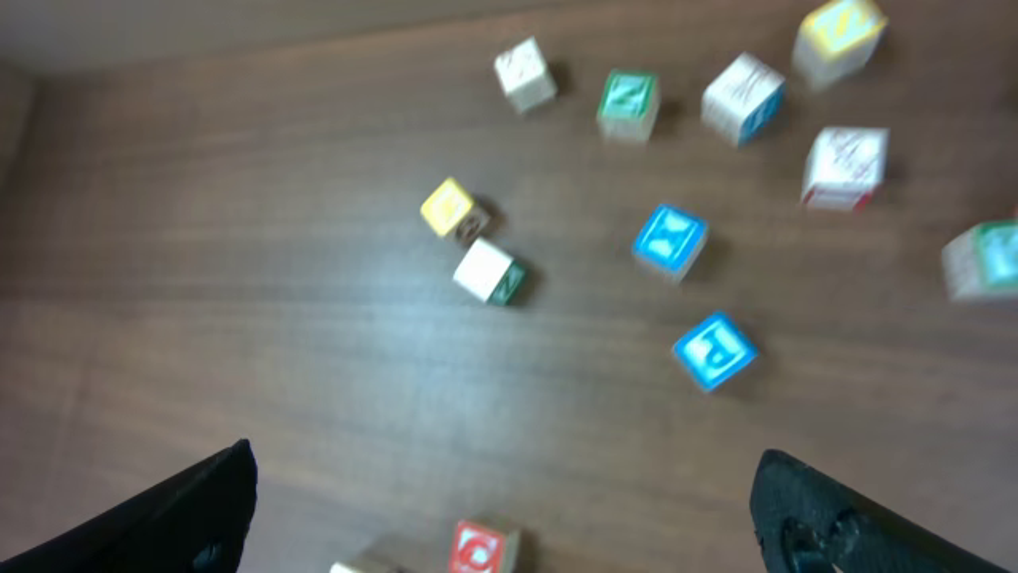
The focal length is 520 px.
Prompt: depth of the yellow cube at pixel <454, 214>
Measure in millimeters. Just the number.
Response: 346

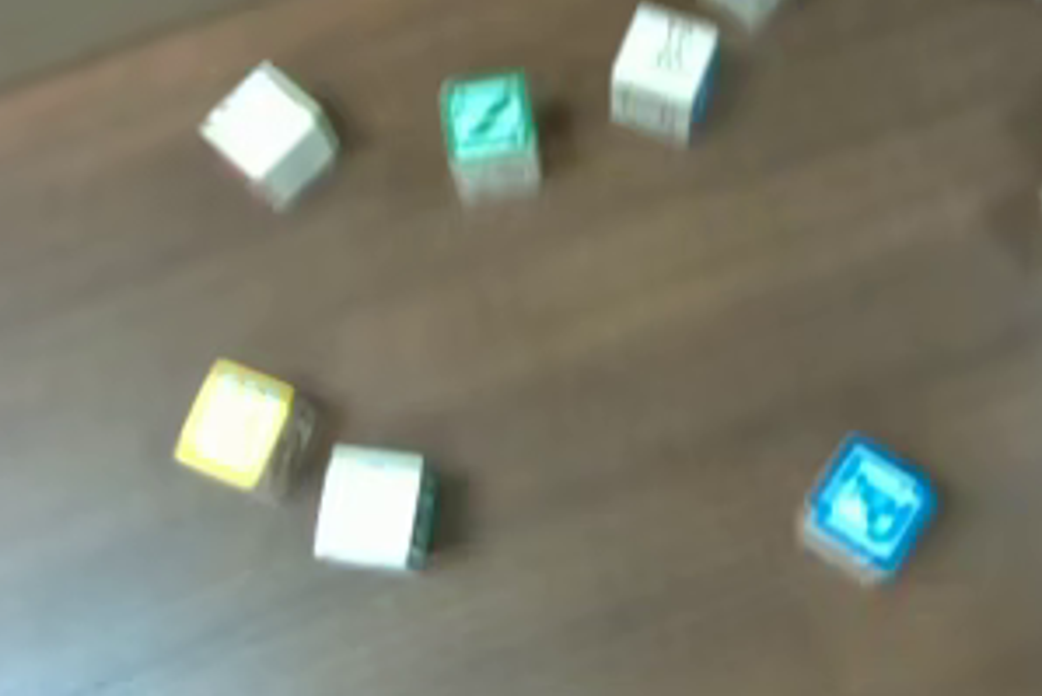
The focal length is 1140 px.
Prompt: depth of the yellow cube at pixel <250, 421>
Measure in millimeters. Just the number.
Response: 370

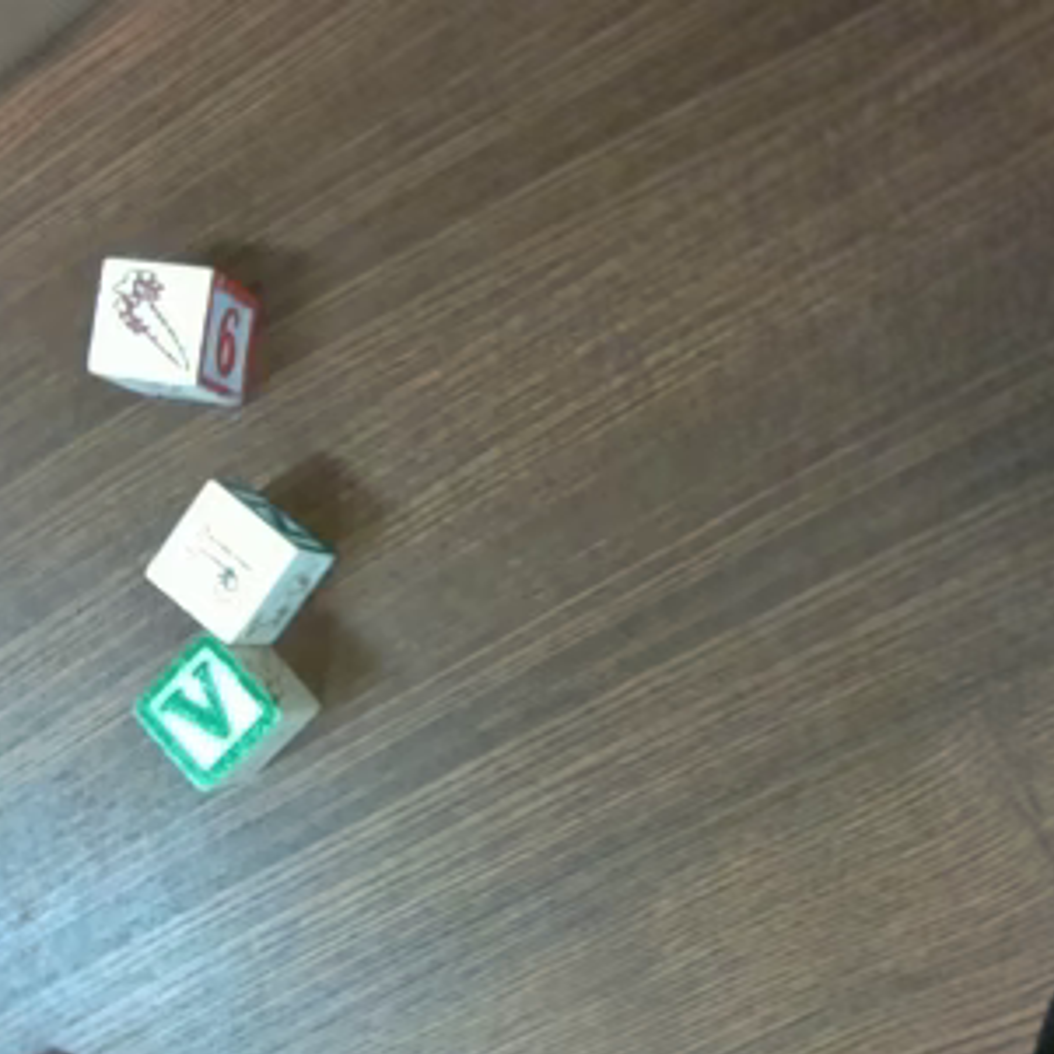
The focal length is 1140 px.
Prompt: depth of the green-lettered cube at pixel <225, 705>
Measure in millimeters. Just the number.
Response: 279

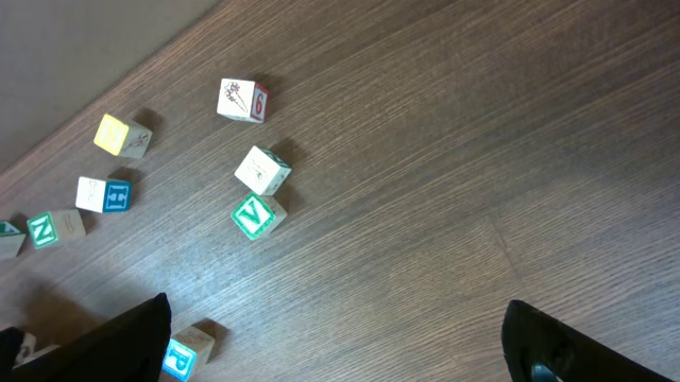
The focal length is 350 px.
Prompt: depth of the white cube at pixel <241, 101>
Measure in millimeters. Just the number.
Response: 281

